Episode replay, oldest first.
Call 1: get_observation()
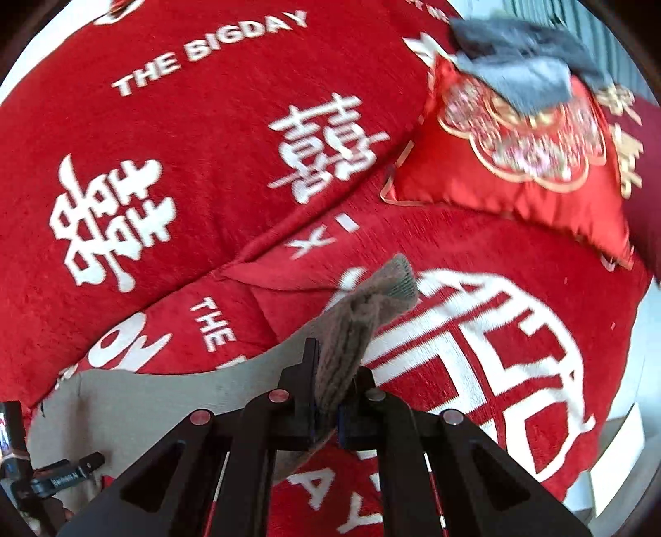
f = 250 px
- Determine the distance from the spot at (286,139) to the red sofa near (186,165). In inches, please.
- The straight-line distance between the spot at (286,139) and the red sofa near (186,165) is 5.2 in.
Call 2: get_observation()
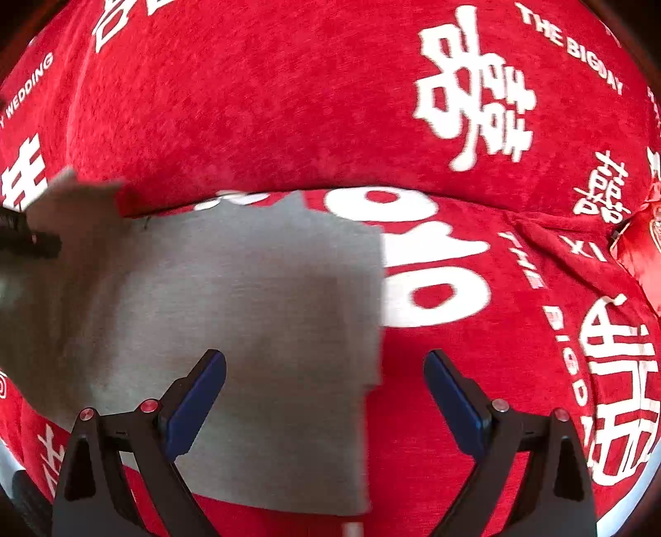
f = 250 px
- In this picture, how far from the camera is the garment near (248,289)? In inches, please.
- Looking through the camera, the garment near (248,289) is about 7.7 in away.
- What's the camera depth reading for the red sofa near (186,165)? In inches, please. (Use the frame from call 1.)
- Along the camera's viewing axis, the red sofa near (186,165) is 10.1 in out.
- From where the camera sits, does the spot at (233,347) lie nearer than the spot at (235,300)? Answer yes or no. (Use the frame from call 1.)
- yes
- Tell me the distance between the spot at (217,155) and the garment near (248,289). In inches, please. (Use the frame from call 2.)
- As the crow flies, the spot at (217,155) to the garment near (248,289) is 6.5 in.
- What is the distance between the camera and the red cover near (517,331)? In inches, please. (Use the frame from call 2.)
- In camera coordinates, the red cover near (517,331) has a depth of 7.1 in.
